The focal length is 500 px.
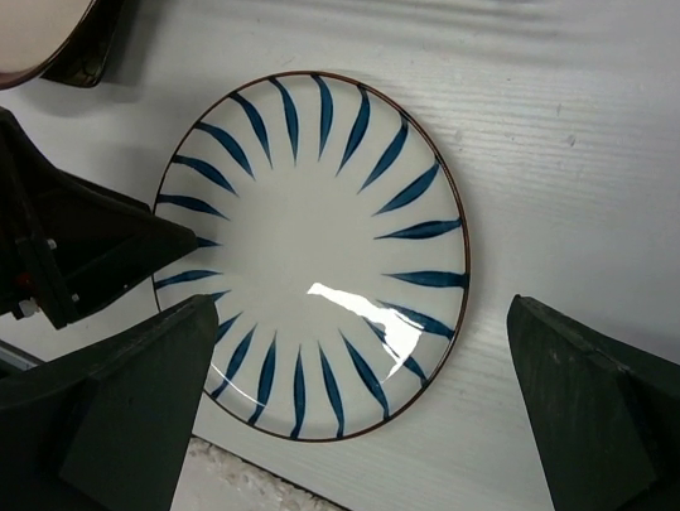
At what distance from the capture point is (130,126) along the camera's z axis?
34.6cm

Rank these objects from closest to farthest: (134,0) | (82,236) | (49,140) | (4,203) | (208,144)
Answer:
(4,203) < (82,236) < (208,144) < (134,0) < (49,140)

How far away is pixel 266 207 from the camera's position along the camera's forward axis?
0.299m

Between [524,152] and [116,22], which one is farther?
[116,22]

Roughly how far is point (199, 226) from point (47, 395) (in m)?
0.248

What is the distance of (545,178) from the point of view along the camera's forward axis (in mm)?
229

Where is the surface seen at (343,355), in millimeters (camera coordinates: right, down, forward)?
(2, 56, 282)

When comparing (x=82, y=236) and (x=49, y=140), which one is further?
(x=49, y=140)

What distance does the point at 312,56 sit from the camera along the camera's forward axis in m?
0.279

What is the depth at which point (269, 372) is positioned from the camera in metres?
0.305

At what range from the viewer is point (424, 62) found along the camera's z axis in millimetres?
251

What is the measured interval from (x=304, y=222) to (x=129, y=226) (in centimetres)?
9.3

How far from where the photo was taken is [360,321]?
0.907ft

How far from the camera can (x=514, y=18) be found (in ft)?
0.753

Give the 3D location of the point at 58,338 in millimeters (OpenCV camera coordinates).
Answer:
(-218, 64, 394)

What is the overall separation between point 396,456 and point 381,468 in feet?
0.041

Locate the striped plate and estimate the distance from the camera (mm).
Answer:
(313,252), 287 mm

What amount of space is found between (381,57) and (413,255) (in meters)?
0.107
